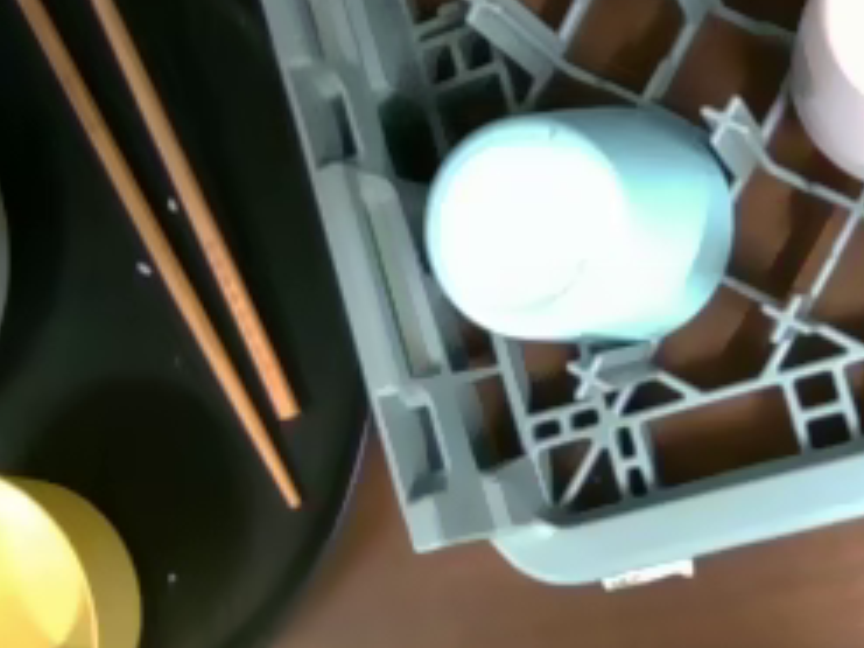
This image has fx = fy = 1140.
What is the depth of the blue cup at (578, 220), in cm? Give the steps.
Actual size ≈ 6.1 cm
Opposite edges: (578, 110), (578, 341)
Size in the image = 341 - 110 = 231 px
Depth = focal length × actual size / size in the image = 1140 × 6.1 / 231 = 30.1 cm
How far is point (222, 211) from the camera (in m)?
0.436
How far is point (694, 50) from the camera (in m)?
0.376
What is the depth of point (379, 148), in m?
0.338
